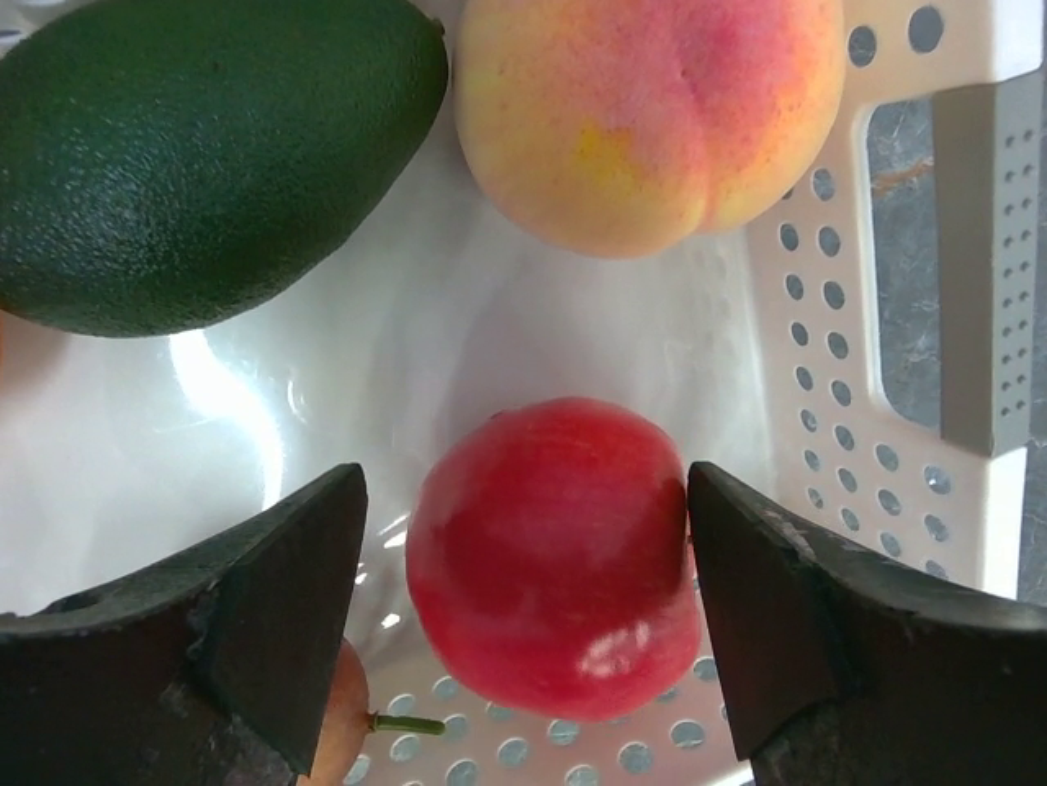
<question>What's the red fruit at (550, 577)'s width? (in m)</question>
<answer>0.06 m</answer>
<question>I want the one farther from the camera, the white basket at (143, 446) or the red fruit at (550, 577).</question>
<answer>The white basket</answer>
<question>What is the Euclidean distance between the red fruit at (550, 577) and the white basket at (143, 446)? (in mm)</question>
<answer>123 mm</answer>
